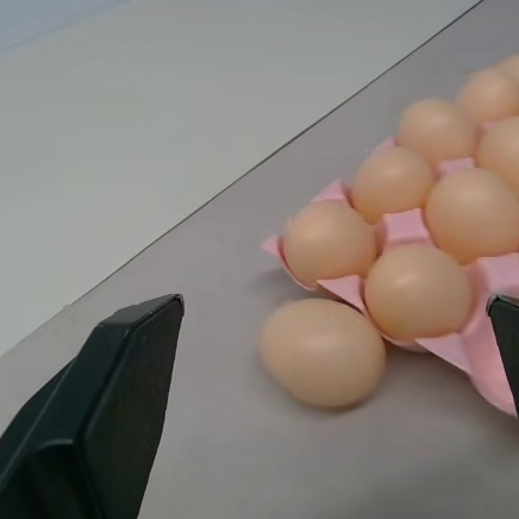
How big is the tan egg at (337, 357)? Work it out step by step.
True size: about 4.5 cm
Endpoints: (262, 332), (381, 372)
Size in the image = sqrt((381 - 262)^2 + (372 - 332)^2) = 126 px
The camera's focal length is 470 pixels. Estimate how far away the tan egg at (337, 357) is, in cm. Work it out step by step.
Distance = focal length * true size / size in the image = 470 * 4.5 / 126 = 16.8 cm
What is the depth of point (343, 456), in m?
0.17
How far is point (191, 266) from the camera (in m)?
0.24
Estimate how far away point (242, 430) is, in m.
0.17
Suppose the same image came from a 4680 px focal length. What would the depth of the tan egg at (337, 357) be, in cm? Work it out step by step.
Distance = focal length * true size / size in the image = 4680 * 4.5 / 126 = 167.1 cm
